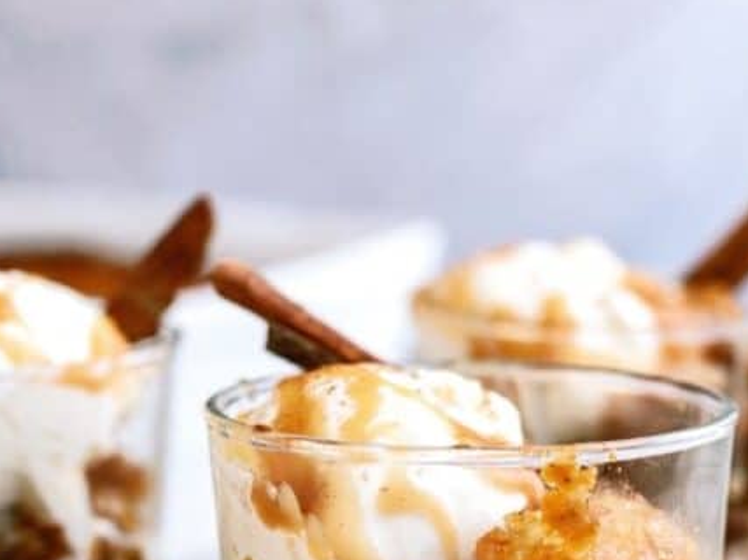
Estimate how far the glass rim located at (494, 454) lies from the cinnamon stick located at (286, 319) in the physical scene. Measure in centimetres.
6.7 cm
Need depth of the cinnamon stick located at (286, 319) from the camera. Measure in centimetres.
56.5 cm
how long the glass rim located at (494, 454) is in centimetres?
8.0 cm
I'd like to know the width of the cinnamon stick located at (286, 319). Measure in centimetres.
0.9 cm
